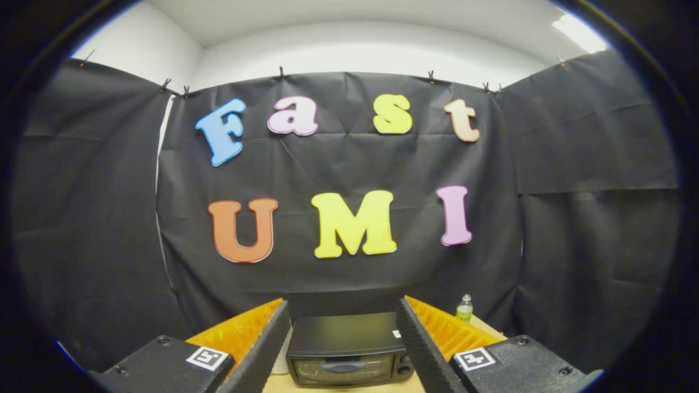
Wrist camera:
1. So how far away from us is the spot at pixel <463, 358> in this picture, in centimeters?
5.5 cm
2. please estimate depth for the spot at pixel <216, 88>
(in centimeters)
92.7 cm
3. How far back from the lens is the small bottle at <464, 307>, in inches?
24.8 in
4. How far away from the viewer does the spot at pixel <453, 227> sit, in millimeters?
963 mm
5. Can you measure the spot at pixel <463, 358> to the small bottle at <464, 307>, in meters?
0.779 m
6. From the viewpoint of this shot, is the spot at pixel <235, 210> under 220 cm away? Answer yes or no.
Yes
